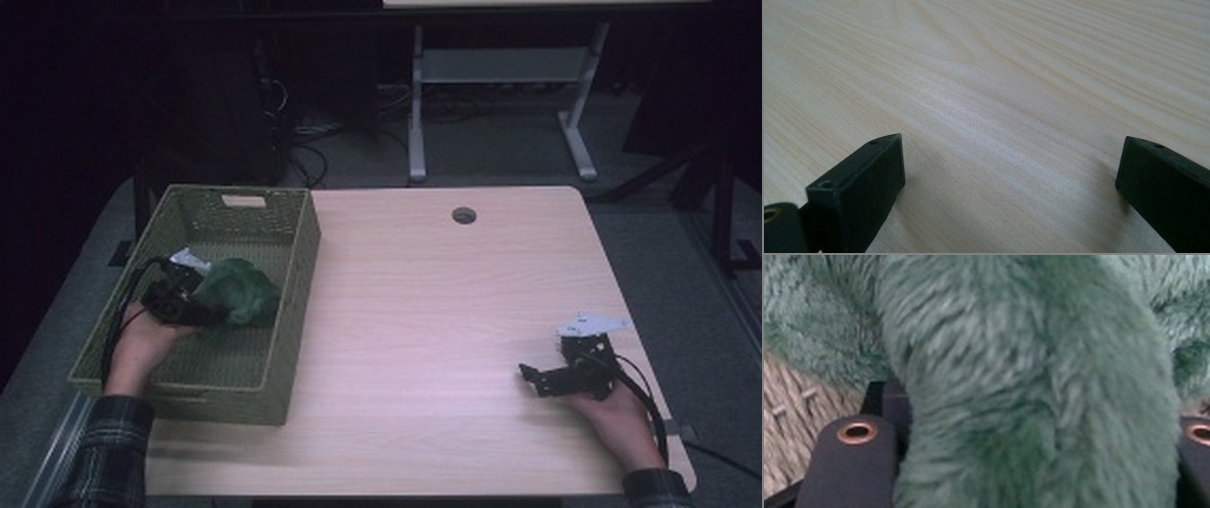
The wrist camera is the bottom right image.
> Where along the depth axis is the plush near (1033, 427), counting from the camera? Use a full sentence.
Looking through the camera, the plush near (1033, 427) is about 6.3 cm away.
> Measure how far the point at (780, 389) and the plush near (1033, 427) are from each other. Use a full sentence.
The 3D distance between the point at (780, 389) and the plush near (1033, 427) comes to 11.8 cm.
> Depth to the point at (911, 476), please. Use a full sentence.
The camera sees the point at (911, 476) at a depth of 6.6 cm.
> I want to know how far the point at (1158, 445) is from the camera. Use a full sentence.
The point at (1158, 445) has a depth from the camera of 6.8 cm.
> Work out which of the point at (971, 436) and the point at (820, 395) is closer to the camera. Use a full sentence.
Between the point at (971, 436) and the point at (820, 395), the one closer to the camera is the point at (971, 436).
